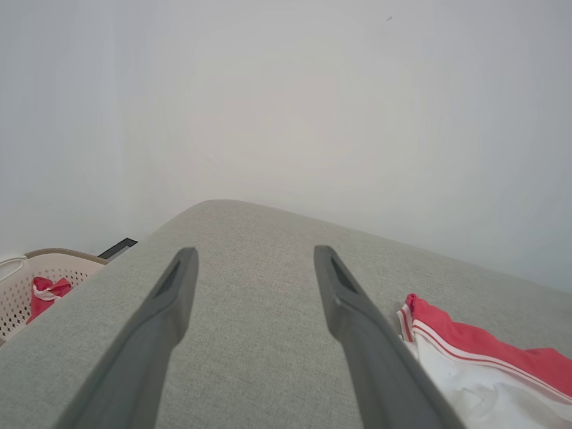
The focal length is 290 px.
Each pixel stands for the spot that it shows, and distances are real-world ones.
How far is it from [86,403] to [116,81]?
2.793 feet

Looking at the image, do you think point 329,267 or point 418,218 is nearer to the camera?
point 329,267

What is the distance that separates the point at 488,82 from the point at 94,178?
0.900 metres

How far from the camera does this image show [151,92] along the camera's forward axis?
69.2 centimetres

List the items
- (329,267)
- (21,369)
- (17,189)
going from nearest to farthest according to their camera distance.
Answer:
1. (329,267)
2. (21,369)
3. (17,189)

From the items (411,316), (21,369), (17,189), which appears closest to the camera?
(21,369)

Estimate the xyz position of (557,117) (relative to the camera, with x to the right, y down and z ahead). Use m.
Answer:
(0.466, -0.167, 0.518)

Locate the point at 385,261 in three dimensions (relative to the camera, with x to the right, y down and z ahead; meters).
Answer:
(0.138, 0.065, 0.424)

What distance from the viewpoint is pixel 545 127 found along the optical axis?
530mm

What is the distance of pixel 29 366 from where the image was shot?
22.6 centimetres

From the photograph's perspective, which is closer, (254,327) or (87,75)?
(254,327)

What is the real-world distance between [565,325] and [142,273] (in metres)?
0.498

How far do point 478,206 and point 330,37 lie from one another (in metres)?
0.441

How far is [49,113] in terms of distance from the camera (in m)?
0.570

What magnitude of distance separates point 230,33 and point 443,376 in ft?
2.127

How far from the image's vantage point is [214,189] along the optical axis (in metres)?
0.766

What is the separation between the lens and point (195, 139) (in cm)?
71.5

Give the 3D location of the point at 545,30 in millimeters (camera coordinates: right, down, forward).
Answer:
(406, -287, 460)

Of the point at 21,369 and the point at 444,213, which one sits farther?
the point at 444,213

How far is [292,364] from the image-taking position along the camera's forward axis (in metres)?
0.263

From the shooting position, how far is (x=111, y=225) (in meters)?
0.871

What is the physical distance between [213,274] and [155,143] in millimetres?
551

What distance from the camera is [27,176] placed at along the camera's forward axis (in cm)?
56.3
